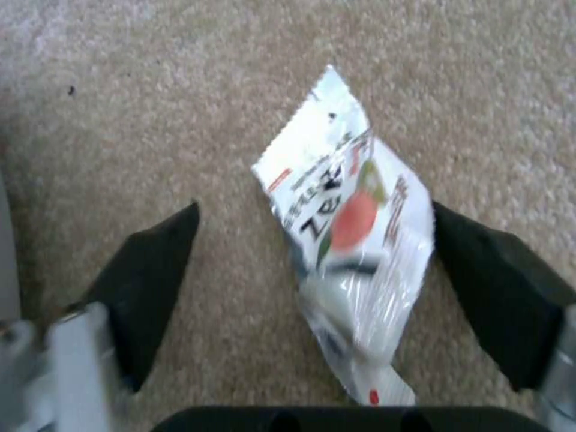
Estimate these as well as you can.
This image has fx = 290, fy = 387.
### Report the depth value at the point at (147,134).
approx. 6.2 in

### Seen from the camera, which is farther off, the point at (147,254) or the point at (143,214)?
the point at (143,214)

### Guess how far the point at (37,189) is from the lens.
approx. 6.2 in

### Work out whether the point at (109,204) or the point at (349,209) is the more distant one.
the point at (109,204)

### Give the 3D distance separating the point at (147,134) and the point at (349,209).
approx. 4.7 in

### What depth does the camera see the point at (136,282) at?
approx. 3.1 in

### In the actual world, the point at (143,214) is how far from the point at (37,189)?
approx. 2.8 in

